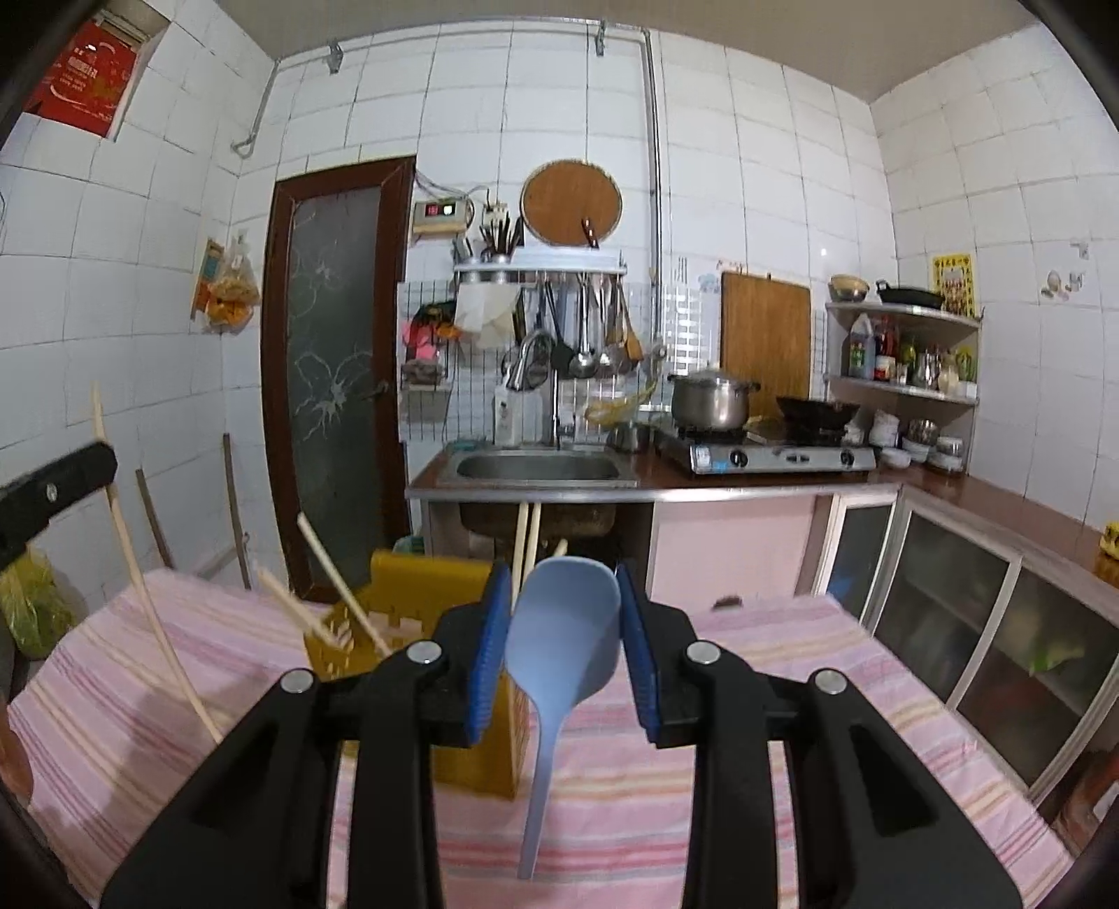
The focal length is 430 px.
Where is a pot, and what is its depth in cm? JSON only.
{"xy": [713, 404], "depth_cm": 118.6}
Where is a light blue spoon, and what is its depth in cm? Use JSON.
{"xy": [564, 645], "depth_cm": 10.0}
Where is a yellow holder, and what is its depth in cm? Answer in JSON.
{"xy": [412, 616], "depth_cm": 31.1}
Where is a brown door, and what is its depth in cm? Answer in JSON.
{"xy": [336, 363], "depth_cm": 149.2}
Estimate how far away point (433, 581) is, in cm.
30.3
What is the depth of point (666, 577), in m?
1.12
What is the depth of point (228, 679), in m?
0.30
